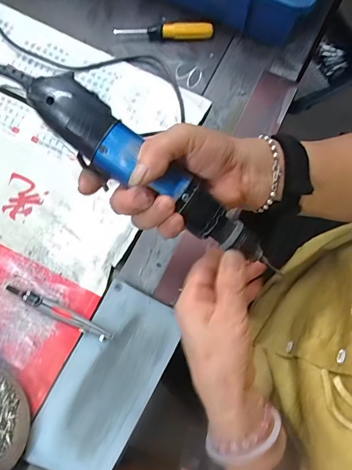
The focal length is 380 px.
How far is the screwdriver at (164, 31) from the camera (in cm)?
47.7
